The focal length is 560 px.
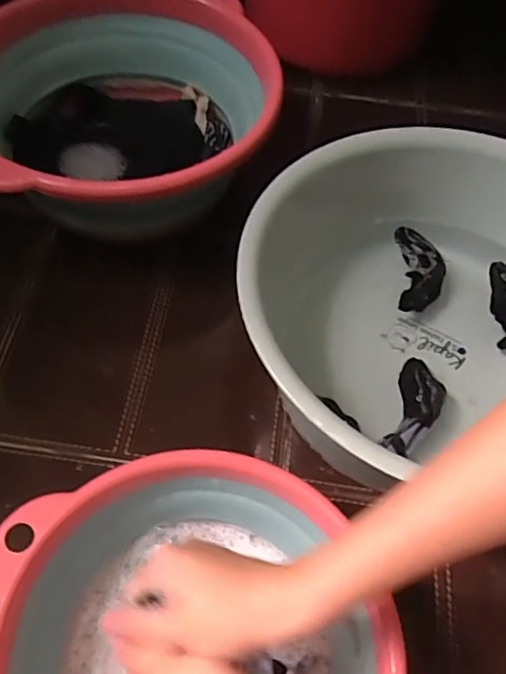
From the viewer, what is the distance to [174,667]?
27.7 cm

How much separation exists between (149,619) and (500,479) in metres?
0.201

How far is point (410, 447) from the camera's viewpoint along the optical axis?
0.495 m

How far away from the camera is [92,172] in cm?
67.7

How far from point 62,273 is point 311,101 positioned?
1.412 ft

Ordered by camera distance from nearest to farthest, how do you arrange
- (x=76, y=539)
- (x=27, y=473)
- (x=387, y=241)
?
(x=76, y=539)
(x=27, y=473)
(x=387, y=241)

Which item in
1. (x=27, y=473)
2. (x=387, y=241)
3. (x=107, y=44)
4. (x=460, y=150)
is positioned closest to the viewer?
(x=27, y=473)

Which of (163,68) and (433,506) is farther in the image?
(163,68)

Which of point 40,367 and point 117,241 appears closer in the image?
point 117,241

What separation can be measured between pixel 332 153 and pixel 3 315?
495 millimetres

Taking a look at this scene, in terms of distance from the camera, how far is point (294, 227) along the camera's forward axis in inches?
24.61

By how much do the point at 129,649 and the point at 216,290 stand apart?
0.536 m

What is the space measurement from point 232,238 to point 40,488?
38.9 cm

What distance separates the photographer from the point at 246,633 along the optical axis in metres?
0.278

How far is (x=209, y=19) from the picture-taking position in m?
0.708

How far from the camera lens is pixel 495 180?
0.595 m

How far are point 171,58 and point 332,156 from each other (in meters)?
0.319

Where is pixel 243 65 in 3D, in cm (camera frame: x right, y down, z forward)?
(-1.2, -32.9, 70.1)

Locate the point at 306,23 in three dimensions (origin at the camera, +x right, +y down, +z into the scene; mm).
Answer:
(84, -499, 931)

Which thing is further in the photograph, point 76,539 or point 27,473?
point 27,473

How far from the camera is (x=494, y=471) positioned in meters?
0.285

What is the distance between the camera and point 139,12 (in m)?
0.714

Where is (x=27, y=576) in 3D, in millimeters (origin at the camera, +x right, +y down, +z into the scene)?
(-153, 162, 363)
